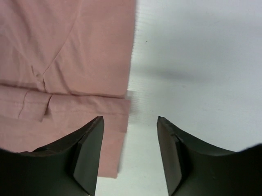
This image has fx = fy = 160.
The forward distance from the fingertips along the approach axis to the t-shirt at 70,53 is 5 inches.
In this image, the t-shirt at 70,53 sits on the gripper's left.
